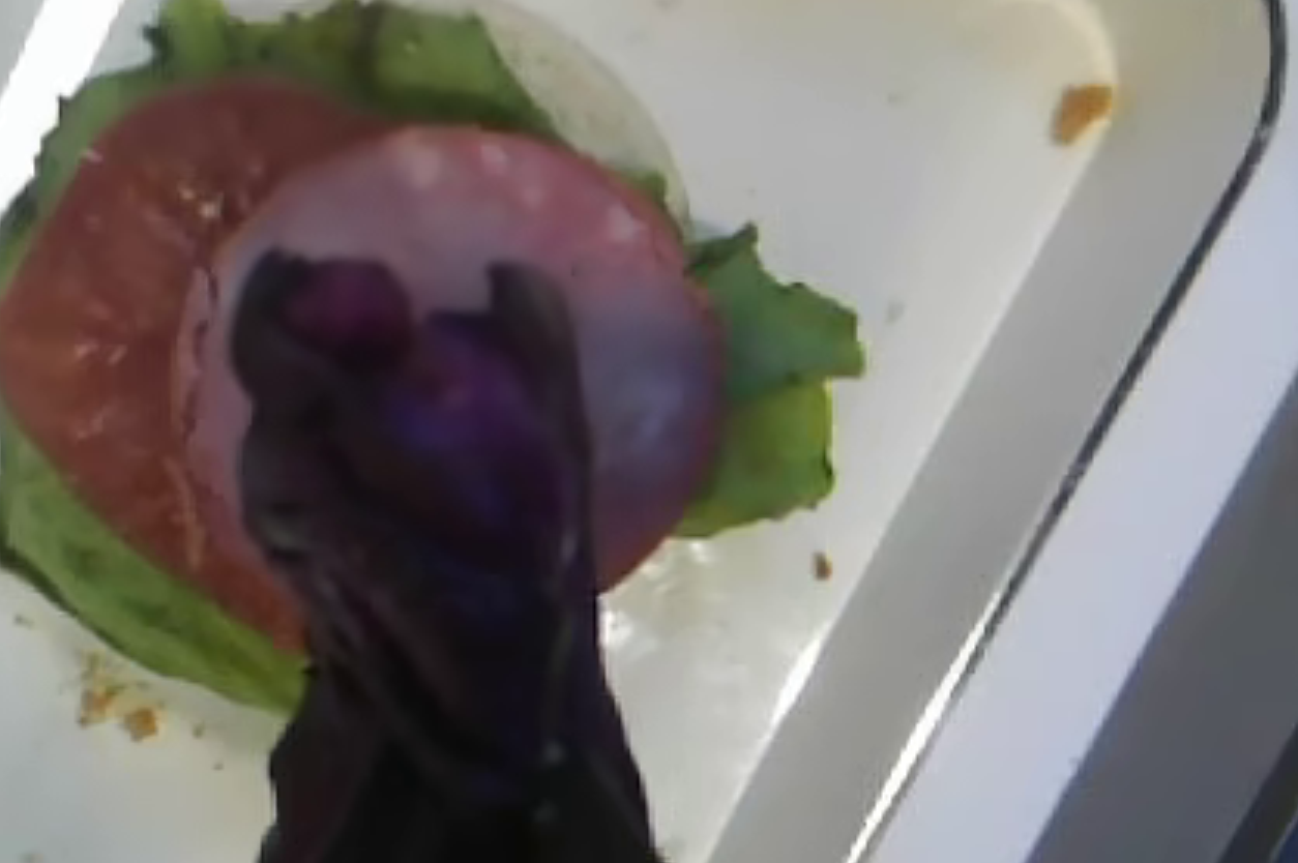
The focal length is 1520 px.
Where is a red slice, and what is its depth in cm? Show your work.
Position in the image: (88, 318)
Edge pixels: (135, 543), (210, 83)
Size in the image = sqrt((210 - 135)**2 + (543 - 83)**2) = 466 px
Physical size ~ 5.8 cm
Distance = focal length * physical size / size in the image = 1520 * 5.8 / 466 = 18.9 cm
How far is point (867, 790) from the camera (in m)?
0.218
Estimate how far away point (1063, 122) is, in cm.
22.6
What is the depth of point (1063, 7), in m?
0.223
